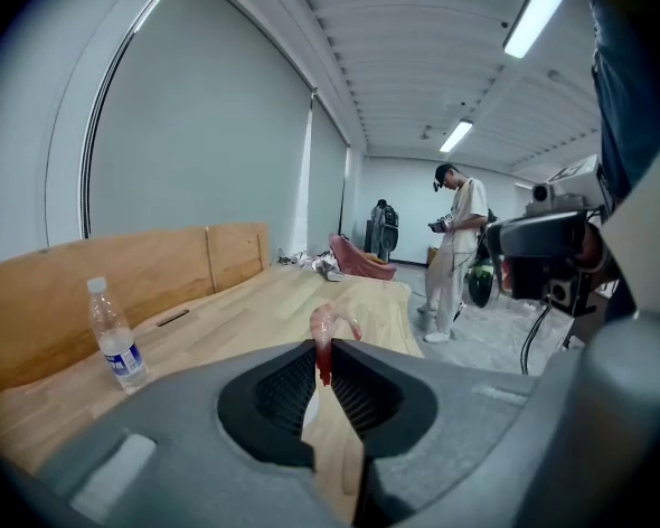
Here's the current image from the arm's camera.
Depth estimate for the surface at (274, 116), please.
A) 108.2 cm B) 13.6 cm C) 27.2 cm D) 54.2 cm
A)
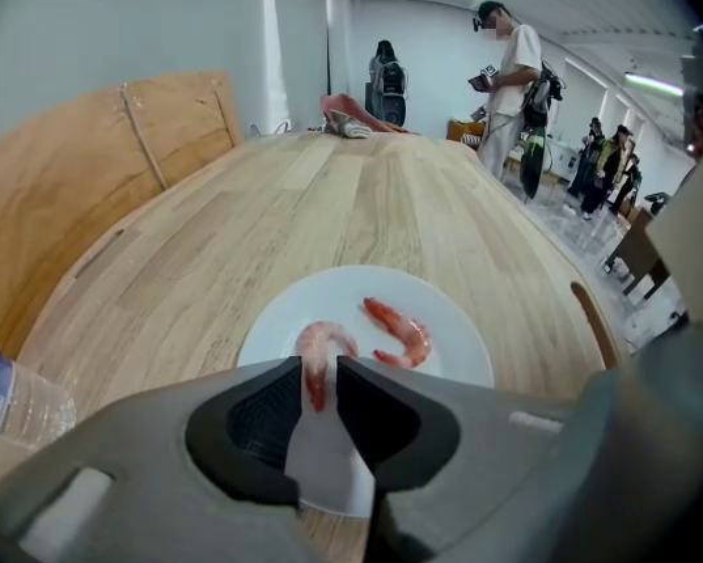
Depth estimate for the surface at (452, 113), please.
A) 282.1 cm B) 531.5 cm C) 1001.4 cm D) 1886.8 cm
A)
